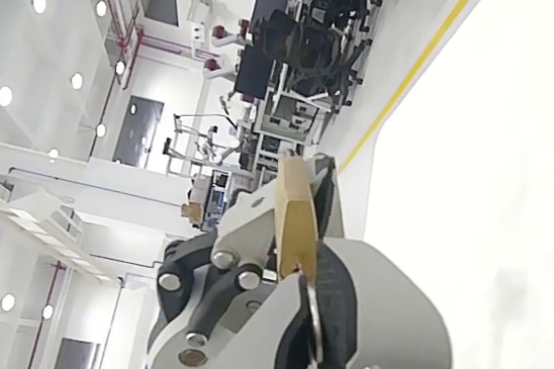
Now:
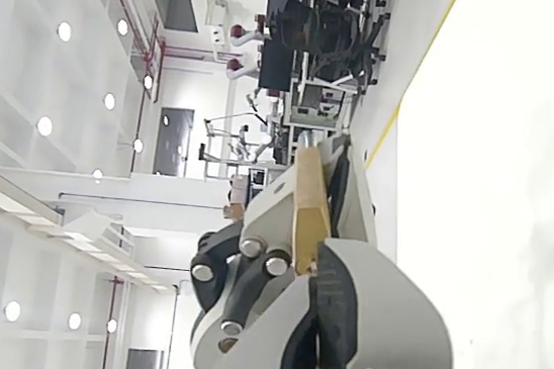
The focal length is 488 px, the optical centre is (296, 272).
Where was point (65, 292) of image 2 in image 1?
[1, 271]
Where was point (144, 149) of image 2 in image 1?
[106, 134]
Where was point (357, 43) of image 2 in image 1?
[336, 64]
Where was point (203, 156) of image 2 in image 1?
[168, 150]
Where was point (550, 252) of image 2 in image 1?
[514, 296]
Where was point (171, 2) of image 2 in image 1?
out of view
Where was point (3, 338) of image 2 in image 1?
out of view
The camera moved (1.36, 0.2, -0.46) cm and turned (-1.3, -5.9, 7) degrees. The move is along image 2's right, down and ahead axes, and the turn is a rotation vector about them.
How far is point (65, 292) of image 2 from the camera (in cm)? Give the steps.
Same point in image 1: (1, 271)
Lens distortion: too large to triangulate
Estimated depth ≈ 563.8 cm
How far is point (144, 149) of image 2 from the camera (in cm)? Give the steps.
Same point in image 1: (106, 134)
Lens distortion: small
Without the rotation = (106, 134) rotated by (1.3, 5.9, -7) degrees = (145, 148)
Parallax in x = 145 - 144 = 1 px, too small to triangulate
Estimated depth ≈ 643.6 cm
